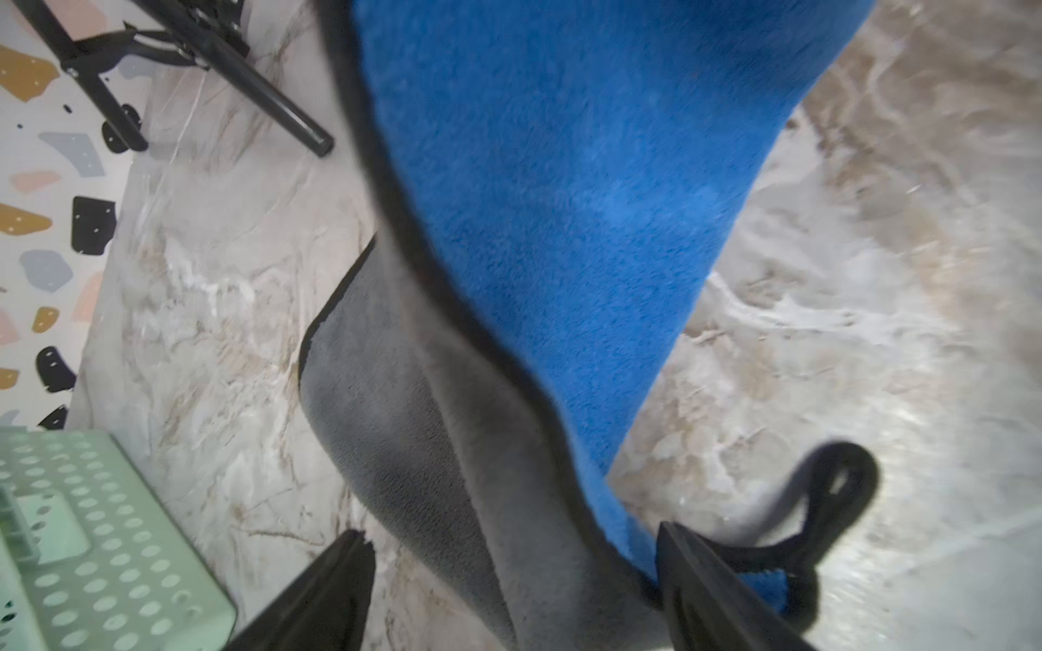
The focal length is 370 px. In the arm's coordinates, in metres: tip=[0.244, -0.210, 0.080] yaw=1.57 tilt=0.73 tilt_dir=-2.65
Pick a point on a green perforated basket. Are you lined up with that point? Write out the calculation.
Green perforated basket: at (106, 581)
Spot straight below the gripper: (578, 485)
Error right in the image ~ -0.272 m
Error up in the image ~ -0.062 m
Image right, in the arm's axes = (cos(yaw), sin(yaw)) = (cos(1.57), sin(1.57)) = (0.001, 1.000)
Image up, in the arm's axes = (-sin(yaw), cos(yaw)) = (-1.000, 0.001)
Move = error right * image right + error up * image up = -0.272 * (0.001, 1.000) + (-0.062) * (-1.000, 0.001) = (0.062, -0.272) m
Target = tip + move = (0.244, -0.210) + (0.062, -0.272) = (0.306, -0.482) m
Distance to move = sqrt(0.062**2 + (-0.272)**2) = 0.279 m
Lined up (within 0.02 m)? 0.279 >= 0.02, so no
